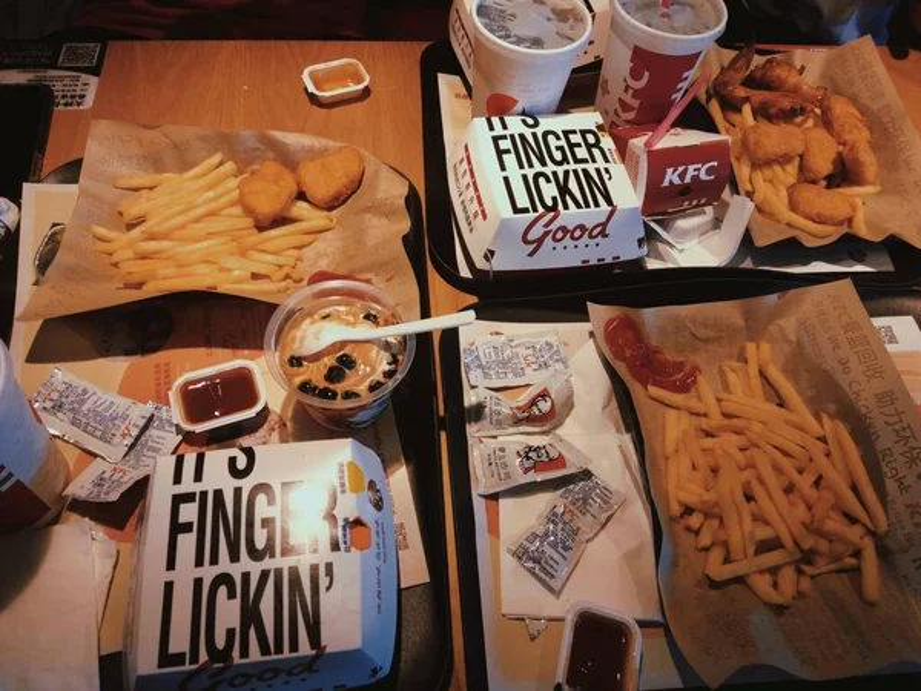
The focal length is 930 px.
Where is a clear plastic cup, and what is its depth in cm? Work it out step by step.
Position in the image: (340, 406)
Opposite edges: (318, 283), (356, 429)
Span in pixels = sqrt((356 - 318)**2 + (429 - 283)**2) = 151 px
Actual span ~ 9.8 cm
Distance from the camera = focal length * actual span / span in pixels = 930 * 9.8 / 151 = 60.4 cm
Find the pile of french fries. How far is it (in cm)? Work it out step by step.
Position in the image: (768, 482)
Opposite edges: (697, 375), (869, 602)
Span in pixels = sqrt((869 - 697)**2 + (602 - 375)**2) = 285 px
Actual span ~ 18.3 cm
Distance from the camera = focal length * actual span / span in pixels = 930 * 18.3 / 285 = 59.7 cm
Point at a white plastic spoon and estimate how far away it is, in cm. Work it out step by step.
Position in the image: (363, 333)
Opposite edges: (295, 341), (475, 318)
Span in pixels = sqrt((475 - 295)**2 + (341 - 318)**2) = 181 px
Actual span ~ 11.6 cm
Distance from the camera = focal length * actual span / span in pixels = 930 * 11.6 / 181 = 59.6 cm
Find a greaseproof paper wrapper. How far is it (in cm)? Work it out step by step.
Position in the image: (243, 148)
Opposite edges: (74, 212), (409, 218)
Span in pixels = sqrt((409 - 74)**2 + (218 - 212)**2) = 335 px
Actual span ~ 24.9 cm
Distance from the camera = focal length * actual span / span in pixels = 930 * 24.9 / 335 = 69.1 cm
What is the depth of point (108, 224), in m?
0.676
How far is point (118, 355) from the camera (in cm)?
63.5
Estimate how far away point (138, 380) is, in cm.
62.7
